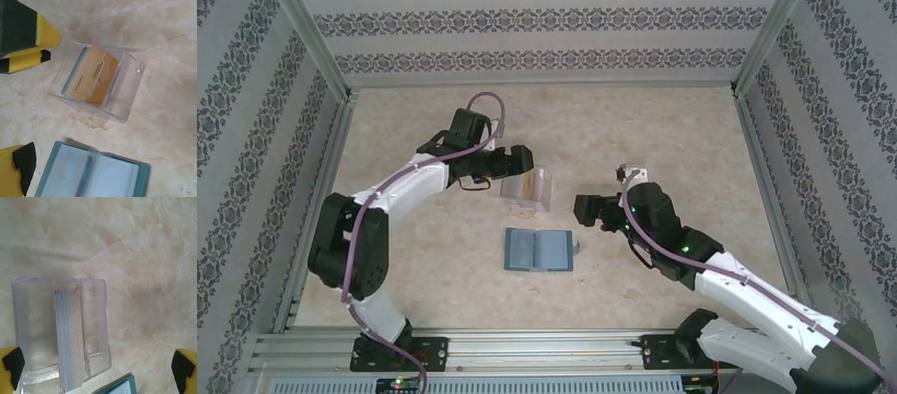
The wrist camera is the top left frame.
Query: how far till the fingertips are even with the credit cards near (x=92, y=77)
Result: 207 millimetres.
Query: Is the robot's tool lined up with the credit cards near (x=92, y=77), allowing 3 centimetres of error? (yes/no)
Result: No.
